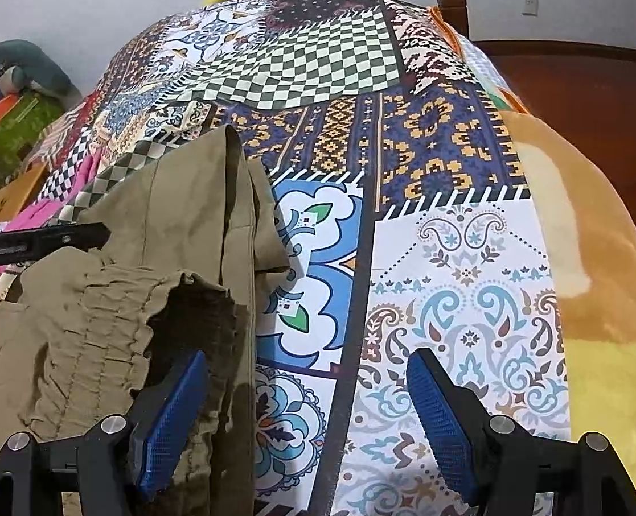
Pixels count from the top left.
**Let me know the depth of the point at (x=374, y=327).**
approximately 6.7 in

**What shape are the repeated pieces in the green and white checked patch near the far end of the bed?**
They are small four-sided checks, roughly square or diamond-shaped.

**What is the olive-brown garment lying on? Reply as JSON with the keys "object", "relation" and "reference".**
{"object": "olive-brown garment", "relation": "on", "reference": "patchwork-patterned bed cover"}

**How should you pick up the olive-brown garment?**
Pinch a raised fold of the fabric gently between your fingers and lift it slowly so it doesn't snag or drag the cover beneath.

